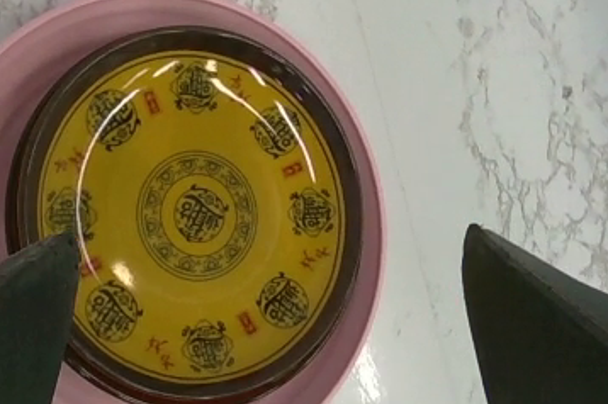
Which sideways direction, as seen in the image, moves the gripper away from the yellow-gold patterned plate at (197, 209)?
right

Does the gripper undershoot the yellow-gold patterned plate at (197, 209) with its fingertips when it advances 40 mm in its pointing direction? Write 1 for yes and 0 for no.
1

